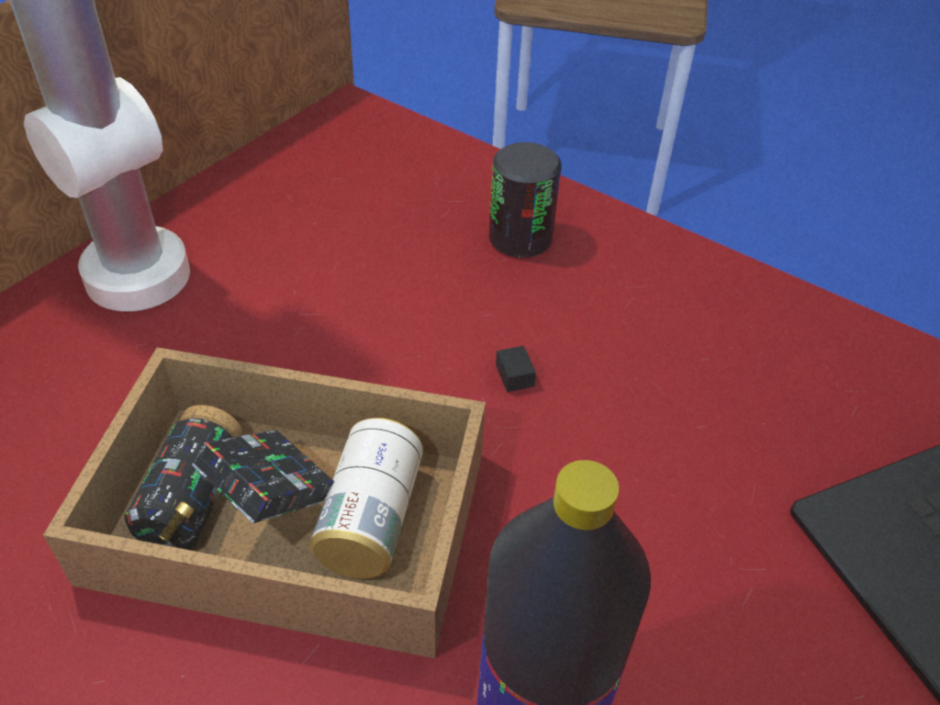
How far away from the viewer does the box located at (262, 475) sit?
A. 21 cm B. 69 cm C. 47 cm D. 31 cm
B.
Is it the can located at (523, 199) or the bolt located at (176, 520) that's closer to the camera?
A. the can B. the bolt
B.
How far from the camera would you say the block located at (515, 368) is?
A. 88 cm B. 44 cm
A.
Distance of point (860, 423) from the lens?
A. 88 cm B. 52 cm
A.
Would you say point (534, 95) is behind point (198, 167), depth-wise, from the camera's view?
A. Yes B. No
A.
